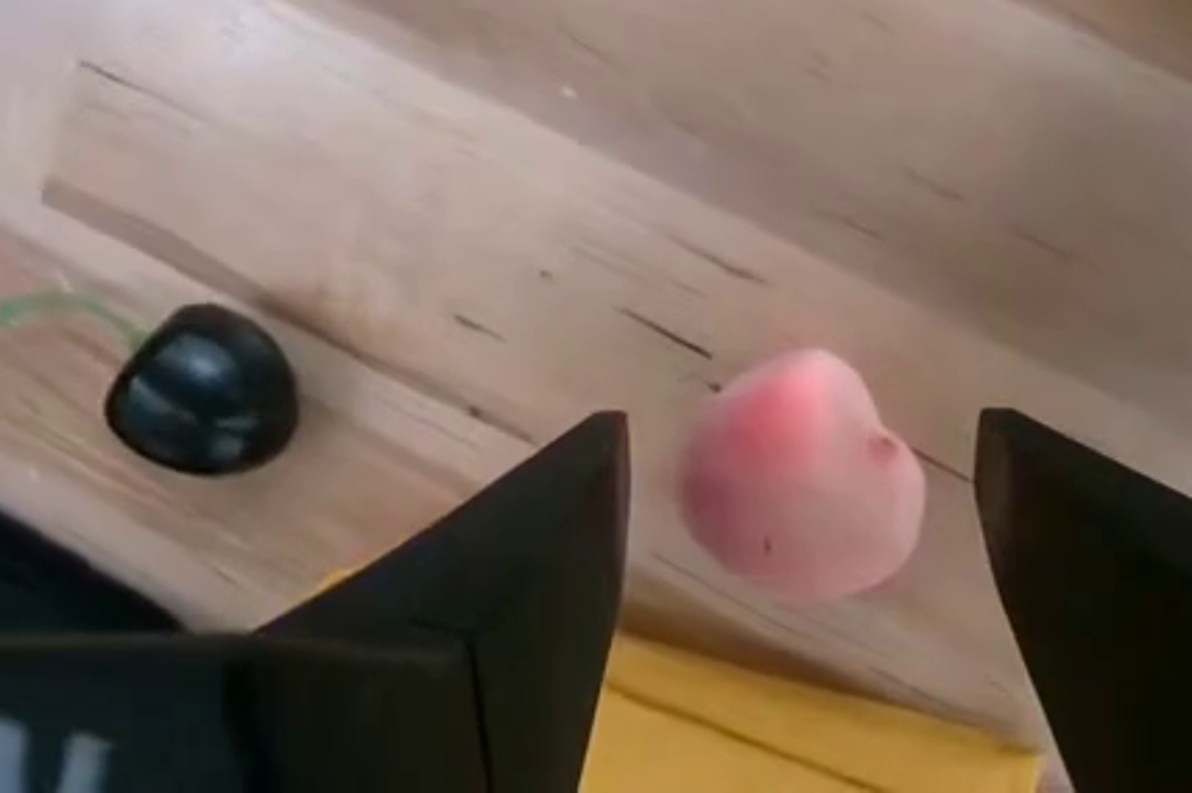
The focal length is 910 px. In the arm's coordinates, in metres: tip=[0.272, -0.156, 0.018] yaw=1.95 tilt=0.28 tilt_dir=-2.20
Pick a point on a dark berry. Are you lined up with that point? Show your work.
Dark berry: at (202, 392)
Spot straight below the gripper: (820, 420)
Gap right in the image ~ -0.088 m
Gap up in the image ~ 0.002 m
Image right, in the arm's axes = (cos(yaw), sin(yaw)) = (cos(1.95), sin(1.95)) = (-0.370, 0.929)
Image up, in the arm's axes = (-sin(yaw), cos(yaw)) = (-0.929, -0.370)
Move = gap right * image right + gap up * image up = -0.088 * (-0.370, 0.929) + 0.002 * (-0.929, -0.370) = (0.031, -0.082) m
Target = tip + move = (0.272, -0.156) + (0.031, -0.082) = (0.303, -0.238) m
Distance to move = sqrt(0.031**2 + (-0.082)**2) = 0.088 m
Lined up (within 0.02 m)? 0.088 >= 0.02, so no
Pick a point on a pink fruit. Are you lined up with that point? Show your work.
Pink fruit: at (799, 476)
Spot straight below the gripper: (820, 420)
Gap right in the image ~ -0.003 m
Gap up in the image ~ -0.007 m
Image right, in the arm's axes = (cos(yaw), sin(yaw)) = (cos(1.95), sin(1.95)) = (-0.370, 0.929)
Image up, in the arm's axes = (-sin(yaw), cos(yaw)) = (-0.929, -0.370)
Move = gap right * image right + gap up * image up = -0.003 * (-0.370, 0.929) + (-0.007) * (-0.929, -0.370) = (0.008, 0.000) m
Target = tip + move = (0.272, -0.156) + (0.008, 0.000) = (0.280, -0.156) m
Distance to move = sqrt(0.008**2 + 0.000**2) = 0.008 m
Lined up (within 0.02 m)? 0.008 < 0.02, so yes
